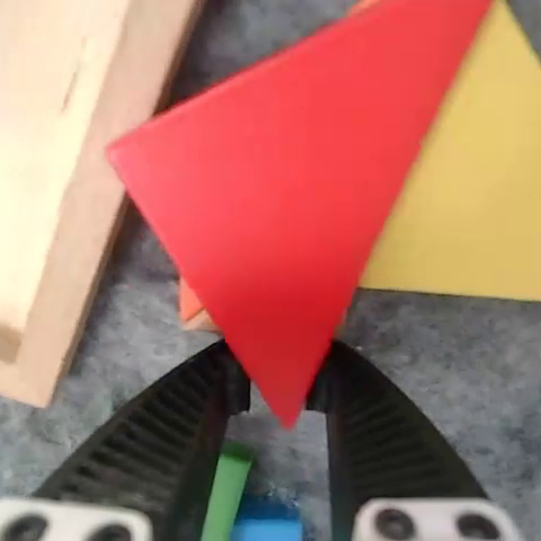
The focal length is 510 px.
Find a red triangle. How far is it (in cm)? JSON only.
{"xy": [265, 180], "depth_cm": 8.9}
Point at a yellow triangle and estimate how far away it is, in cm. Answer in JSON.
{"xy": [508, 211], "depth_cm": 10.0}
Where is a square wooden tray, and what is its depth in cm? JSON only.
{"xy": [29, 83], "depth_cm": 9.7}
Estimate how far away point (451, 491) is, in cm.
7.7
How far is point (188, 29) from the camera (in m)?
0.092
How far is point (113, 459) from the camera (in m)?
0.084
